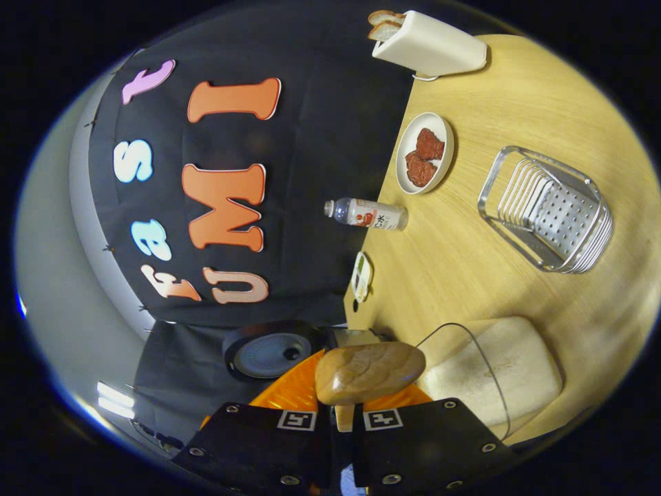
**camera to the spot at column 385, row 333 distance pls
In meters, please.**
0.565 metres

**What's the distance from my viewpoint to the wooden spoon @ column 369, row 372 in meters?**
0.079 metres

**How far is the spot at column 173, row 337 away from the wooden spoon @ column 369, row 372 in meters?**
1.507 metres

**camera distance: the spot at column 447, row 222 less than the spot at column 230, row 233?**
yes

